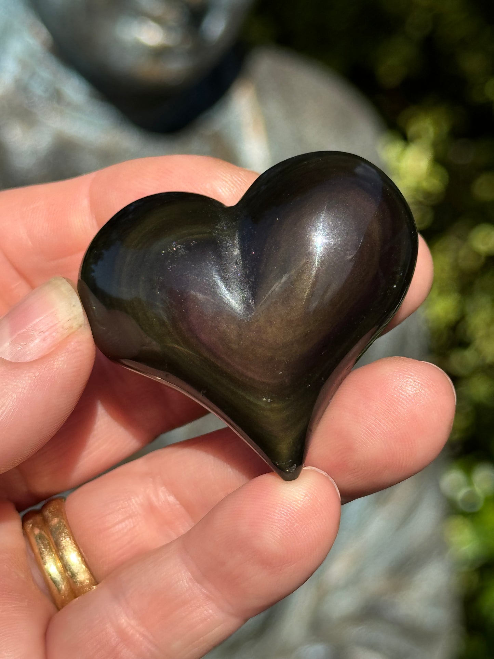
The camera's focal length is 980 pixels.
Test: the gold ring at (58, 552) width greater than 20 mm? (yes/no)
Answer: No
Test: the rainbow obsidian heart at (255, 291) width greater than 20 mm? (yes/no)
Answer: Yes
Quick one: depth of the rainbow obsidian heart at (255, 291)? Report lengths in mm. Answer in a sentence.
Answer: The range from the camera to the rainbow obsidian heart at (255, 291) is 128 mm.
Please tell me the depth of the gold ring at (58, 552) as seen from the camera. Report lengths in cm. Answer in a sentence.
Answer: Along the camera's viewing axis, the gold ring at (58, 552) is 14.6 cm out.
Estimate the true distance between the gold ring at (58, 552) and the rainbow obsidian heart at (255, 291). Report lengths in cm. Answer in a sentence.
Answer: The distance of the gold ring at (58, 552) from the rainbow obsidian heart at (255, 291) is about 5.2 cm.
